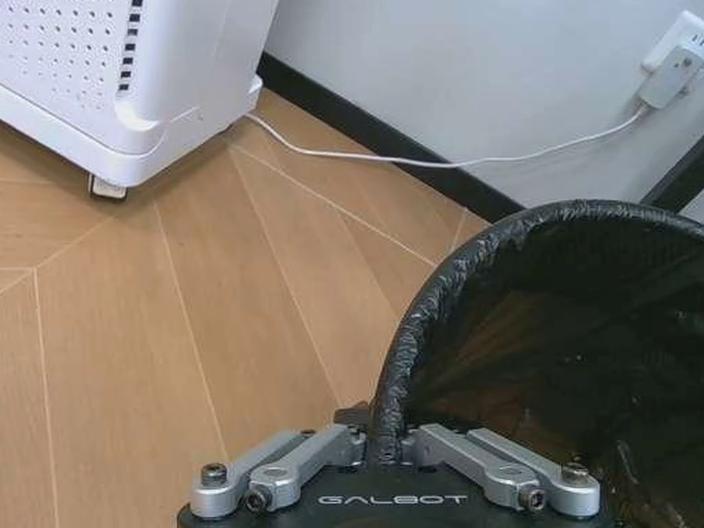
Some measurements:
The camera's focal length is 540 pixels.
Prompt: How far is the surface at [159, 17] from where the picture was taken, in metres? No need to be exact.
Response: 0.50

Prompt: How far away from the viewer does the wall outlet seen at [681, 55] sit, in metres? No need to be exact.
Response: 0.79

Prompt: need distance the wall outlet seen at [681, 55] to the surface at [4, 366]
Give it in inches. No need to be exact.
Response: 37

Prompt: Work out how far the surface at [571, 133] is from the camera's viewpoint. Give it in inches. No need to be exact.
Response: 36

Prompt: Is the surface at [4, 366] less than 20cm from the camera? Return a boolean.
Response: False

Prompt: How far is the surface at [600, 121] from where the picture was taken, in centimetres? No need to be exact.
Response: 90

